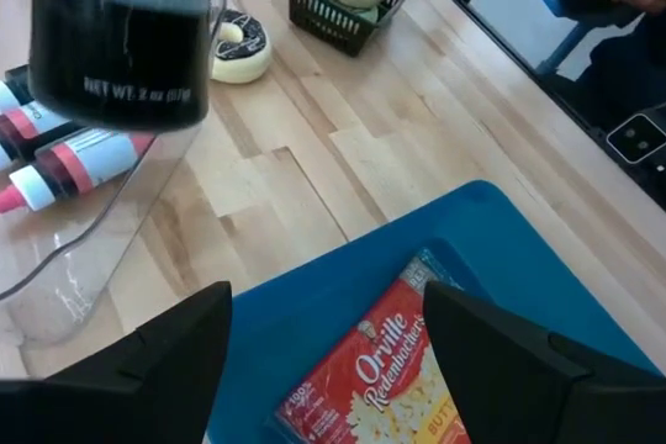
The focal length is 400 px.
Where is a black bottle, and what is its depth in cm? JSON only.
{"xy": [120, 49], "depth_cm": 6.2}
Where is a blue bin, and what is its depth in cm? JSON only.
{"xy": [300, 310], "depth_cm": 27.9}
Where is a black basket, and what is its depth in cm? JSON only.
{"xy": [320, 22], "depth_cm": 42.6}
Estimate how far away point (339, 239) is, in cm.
32.2
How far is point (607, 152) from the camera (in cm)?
46.0
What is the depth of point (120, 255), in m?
0.274
